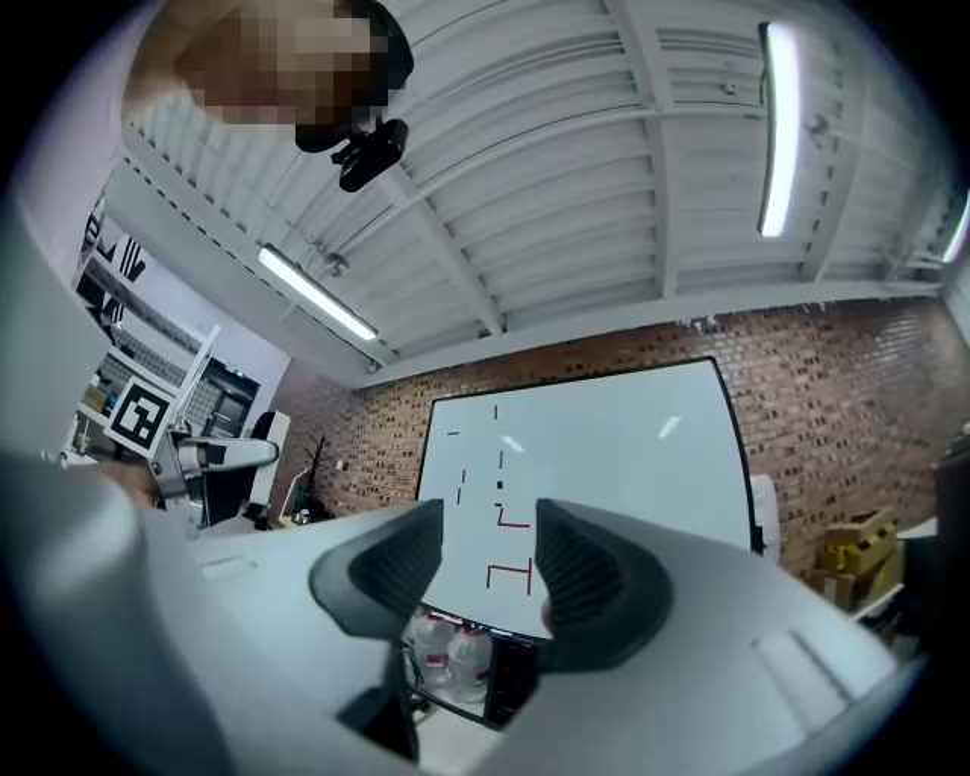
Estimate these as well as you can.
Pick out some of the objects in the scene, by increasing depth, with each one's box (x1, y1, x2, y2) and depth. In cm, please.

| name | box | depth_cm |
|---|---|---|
| whiteboard | [418, 359, 753, 638] | 59.0 |
| fluorescent ceiling light | [259, 246, 377, 341] | 174.0 |

